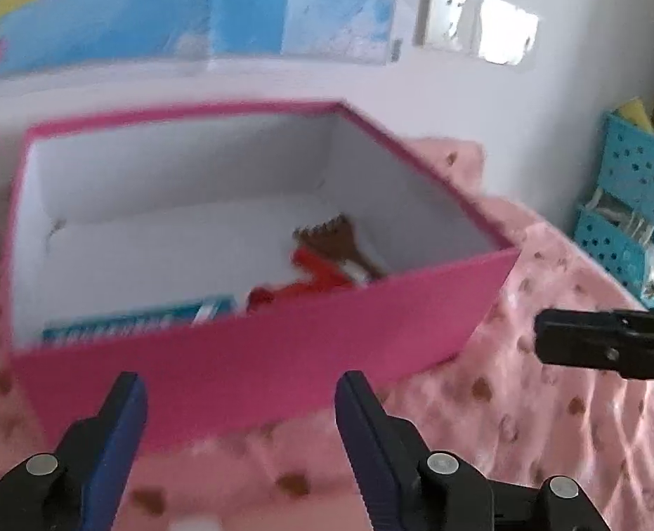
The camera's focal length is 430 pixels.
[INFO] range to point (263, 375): 210 millimetres
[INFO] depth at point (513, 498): 74 millimetres
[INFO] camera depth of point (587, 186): 870 millimetres
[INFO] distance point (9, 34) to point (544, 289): 561 millimetres
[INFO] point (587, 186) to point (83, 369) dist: 1040 millimetres
